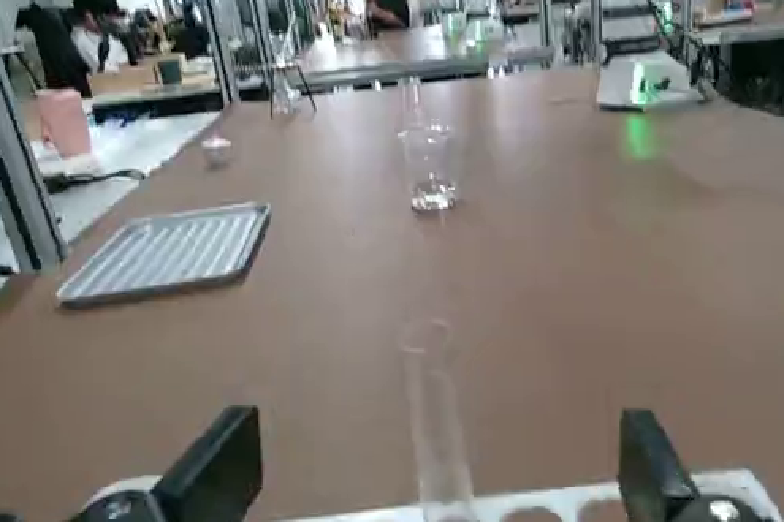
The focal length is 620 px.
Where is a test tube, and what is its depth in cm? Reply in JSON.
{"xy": [431, 383], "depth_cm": 19.0}
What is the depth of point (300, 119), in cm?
154.2
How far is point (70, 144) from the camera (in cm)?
144.8
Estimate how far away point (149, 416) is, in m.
0.456
